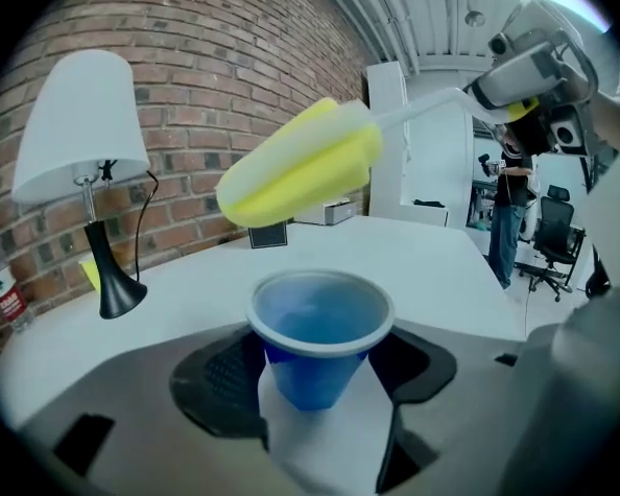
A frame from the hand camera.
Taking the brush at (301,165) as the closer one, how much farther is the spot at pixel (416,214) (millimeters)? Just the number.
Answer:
947
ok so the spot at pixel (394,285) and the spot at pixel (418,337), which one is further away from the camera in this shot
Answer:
spot at pixel (394,285)
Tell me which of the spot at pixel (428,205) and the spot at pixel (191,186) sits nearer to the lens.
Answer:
spot at pixel (191,186)
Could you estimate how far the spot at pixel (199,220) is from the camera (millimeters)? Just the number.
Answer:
364
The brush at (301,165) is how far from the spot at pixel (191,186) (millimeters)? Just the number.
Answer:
413
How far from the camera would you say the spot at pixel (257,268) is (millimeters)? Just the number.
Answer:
280
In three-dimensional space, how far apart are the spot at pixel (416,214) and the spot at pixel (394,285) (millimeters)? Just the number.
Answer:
1076
